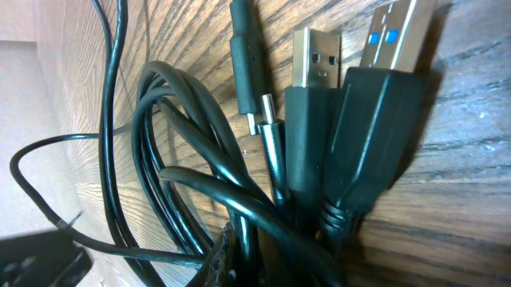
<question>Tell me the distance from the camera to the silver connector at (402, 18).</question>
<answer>4.8 cm.</answer>
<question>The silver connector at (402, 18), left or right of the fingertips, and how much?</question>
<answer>2.8 cm to the right.</answer>
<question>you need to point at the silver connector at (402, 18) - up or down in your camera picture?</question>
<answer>Up.</answer>
